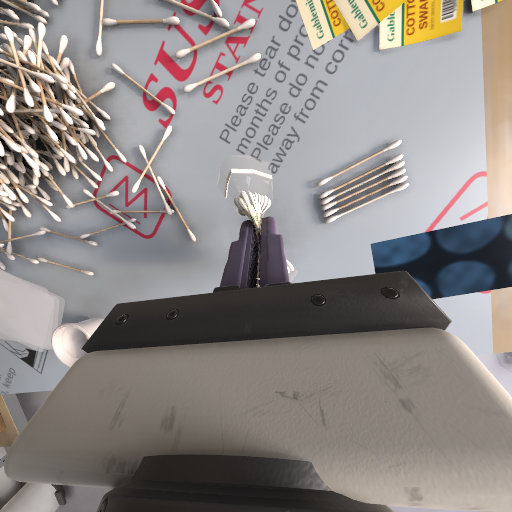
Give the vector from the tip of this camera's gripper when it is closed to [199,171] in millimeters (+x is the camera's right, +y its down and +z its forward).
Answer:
(-59, -62, 32)

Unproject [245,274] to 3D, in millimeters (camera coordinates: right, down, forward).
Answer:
(-5, 10, 96)

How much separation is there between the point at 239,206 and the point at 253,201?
0.034 feet

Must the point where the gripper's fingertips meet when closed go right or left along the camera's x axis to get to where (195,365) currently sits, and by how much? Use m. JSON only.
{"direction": "left", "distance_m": 0.019}

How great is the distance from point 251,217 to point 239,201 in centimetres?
1.4

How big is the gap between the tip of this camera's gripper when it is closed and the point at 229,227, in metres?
0.048

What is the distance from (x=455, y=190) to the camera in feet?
0.518

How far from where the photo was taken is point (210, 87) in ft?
0.556

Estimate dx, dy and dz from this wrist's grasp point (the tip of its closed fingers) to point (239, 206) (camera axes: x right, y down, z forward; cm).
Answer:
(-1.5, -1.3, -2.1)

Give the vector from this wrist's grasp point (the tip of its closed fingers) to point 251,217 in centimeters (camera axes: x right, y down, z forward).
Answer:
(-0.7, -0.6, -2.0)

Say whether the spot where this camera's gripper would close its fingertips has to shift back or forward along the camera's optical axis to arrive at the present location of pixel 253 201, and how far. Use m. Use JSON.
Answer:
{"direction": "back", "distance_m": 0.022}

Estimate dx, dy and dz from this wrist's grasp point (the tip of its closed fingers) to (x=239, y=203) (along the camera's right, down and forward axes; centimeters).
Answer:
(-1.5, -1.5, -2.2)

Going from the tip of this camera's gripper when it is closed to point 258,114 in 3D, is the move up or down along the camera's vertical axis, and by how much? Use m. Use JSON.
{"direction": "up", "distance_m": 0.106}

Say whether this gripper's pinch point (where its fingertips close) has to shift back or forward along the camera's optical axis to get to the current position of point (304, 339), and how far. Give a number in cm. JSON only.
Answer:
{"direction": "back", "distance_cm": 10.1}

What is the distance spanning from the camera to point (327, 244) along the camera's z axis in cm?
17.9

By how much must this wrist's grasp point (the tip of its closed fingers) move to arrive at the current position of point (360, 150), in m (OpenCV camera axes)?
(0.088, -0.070, 0.011)

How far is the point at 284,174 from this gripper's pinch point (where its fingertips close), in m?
0.063

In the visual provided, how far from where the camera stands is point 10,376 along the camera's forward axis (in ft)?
0.869

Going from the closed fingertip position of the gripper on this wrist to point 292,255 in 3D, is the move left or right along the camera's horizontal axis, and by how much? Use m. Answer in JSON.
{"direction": "right", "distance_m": 0.033}
